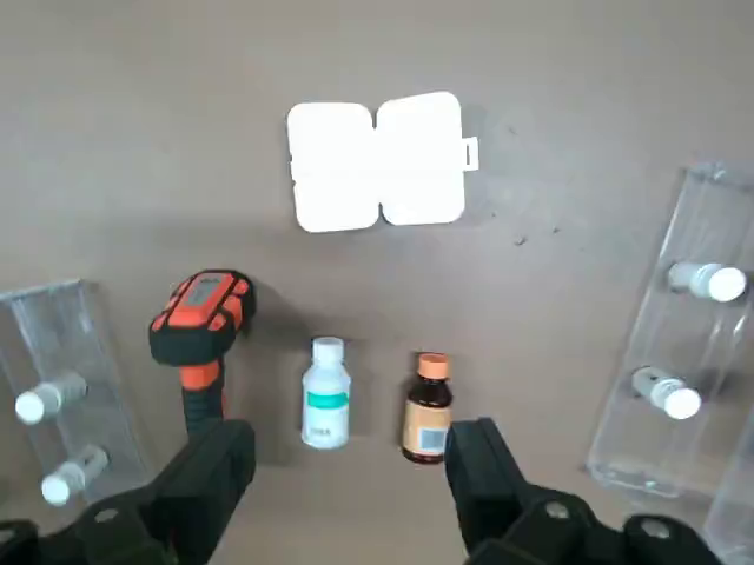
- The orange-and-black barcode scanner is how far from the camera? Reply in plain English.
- 38.1 centimeters from the camera.
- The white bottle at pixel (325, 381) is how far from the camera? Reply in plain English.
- 41.8 centimeters from the camera.
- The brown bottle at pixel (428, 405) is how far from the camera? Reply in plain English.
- 41.7 centimeters from the camera.
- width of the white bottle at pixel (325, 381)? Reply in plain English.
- That'd be about 4.3 centimeters.
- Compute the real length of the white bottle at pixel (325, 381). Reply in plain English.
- Somewhere around 10.4 centimeters.
